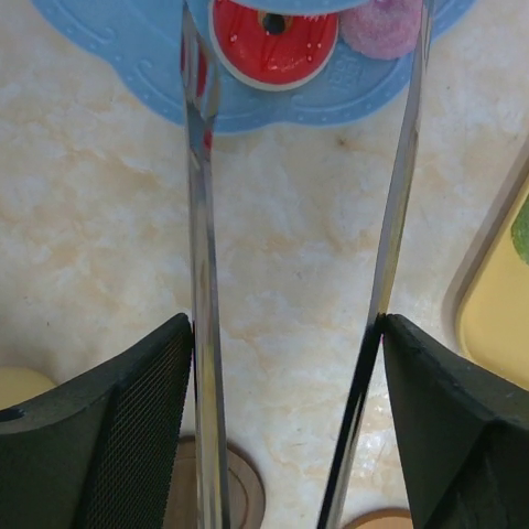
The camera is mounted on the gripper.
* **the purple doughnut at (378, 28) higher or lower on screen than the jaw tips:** higher
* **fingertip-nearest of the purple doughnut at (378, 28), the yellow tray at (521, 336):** purple doughnut
